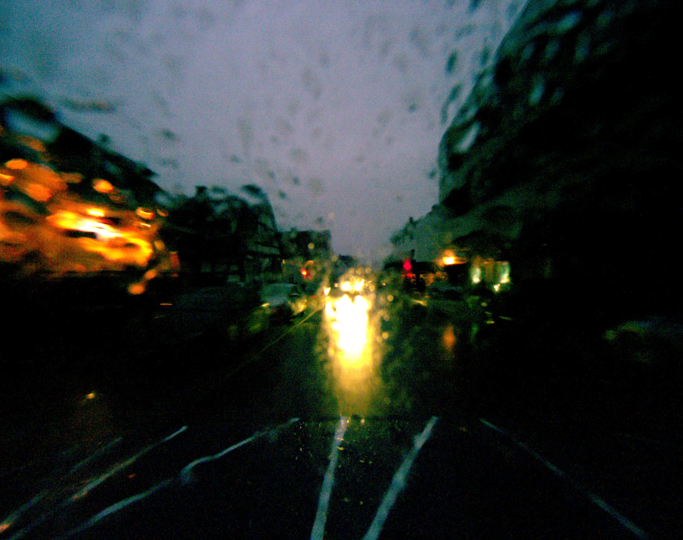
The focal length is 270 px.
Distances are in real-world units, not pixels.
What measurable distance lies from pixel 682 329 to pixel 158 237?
639 inches

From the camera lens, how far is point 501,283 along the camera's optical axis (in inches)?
592

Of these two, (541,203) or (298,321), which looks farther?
(298,321)

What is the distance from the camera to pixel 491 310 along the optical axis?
8.96m

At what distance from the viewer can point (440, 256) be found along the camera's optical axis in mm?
38881

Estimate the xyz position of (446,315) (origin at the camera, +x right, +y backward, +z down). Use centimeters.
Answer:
(517, -1297, 222)

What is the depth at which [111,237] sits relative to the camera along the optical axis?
10240 millimetres

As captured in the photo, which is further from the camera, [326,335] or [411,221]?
[411,221]

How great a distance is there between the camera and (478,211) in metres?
13.3

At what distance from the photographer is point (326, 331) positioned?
8917mm

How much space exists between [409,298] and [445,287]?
5.12 m

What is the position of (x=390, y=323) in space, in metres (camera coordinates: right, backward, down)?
(1.93, -10.29, 2.10)

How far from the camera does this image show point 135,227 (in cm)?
1115

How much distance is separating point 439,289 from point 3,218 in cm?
2688

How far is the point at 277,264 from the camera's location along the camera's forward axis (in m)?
25.4

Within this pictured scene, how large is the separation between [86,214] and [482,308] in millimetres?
17760

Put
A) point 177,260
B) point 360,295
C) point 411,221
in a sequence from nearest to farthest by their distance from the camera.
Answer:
point 177,260, point 360,295, point 411,221

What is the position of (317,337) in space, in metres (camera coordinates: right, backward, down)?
(-0.68, -7.94, 2.03)

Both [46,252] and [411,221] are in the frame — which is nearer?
[46,252]

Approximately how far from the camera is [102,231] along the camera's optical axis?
9.86 m

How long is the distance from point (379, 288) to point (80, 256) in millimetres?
45349

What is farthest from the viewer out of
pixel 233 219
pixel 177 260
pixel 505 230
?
pixel 233 219

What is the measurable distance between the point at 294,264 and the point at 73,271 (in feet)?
144
